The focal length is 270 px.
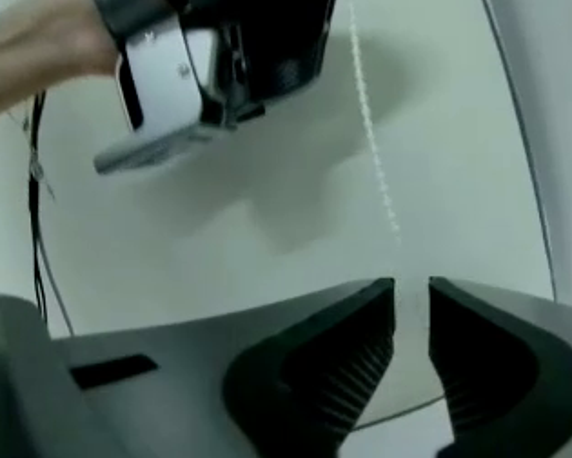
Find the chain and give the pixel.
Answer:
[374, 140]

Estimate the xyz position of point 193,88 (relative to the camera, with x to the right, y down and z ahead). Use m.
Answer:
(-0.046, -0.060, 0.121)

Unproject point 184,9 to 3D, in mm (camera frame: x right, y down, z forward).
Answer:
(-59, -97, 113)

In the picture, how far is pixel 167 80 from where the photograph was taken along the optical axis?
0.119m

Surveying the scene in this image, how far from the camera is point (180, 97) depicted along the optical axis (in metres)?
0.123

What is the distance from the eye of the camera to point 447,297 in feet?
0.274

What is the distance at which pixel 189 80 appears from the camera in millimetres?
120

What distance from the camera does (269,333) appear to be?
0.081 metres

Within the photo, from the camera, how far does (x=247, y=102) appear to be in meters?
0.168

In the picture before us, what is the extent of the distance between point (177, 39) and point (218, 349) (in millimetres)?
122

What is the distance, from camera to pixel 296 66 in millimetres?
155

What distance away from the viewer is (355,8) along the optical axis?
232 millimetres
